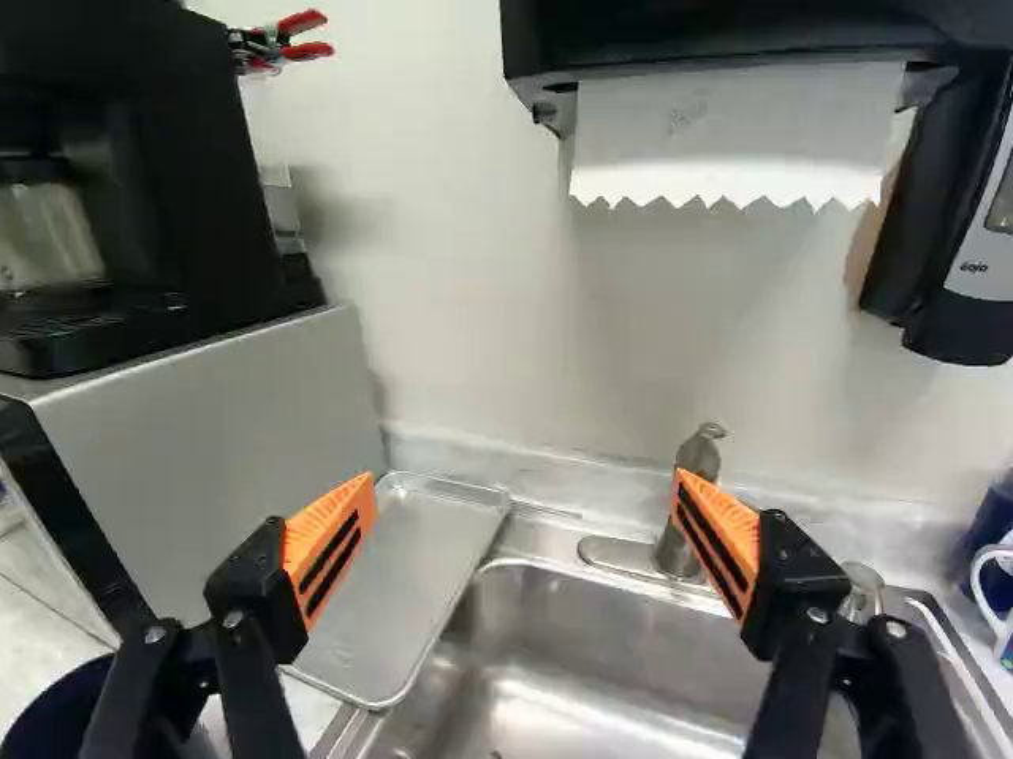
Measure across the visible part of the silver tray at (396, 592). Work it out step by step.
Physical size ≈ 32.1 cm
Edge pixels: (345, 700), (449, 483)
Size in the image = √((449 - 345)² + (700 - 483)²) = 241 px
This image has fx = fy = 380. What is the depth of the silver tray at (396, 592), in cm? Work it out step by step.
Depth = focal length × physical size / size in the image = 380 × 32.1 / 241 = 50.6 cm
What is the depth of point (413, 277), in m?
0.569
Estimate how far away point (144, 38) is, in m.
0.300
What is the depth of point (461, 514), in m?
0.603
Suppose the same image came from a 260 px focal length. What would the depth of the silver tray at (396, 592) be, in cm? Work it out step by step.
Depth = focal length × physical size / size in the image = 260 × 32.1 / 241 = 34.6 cm
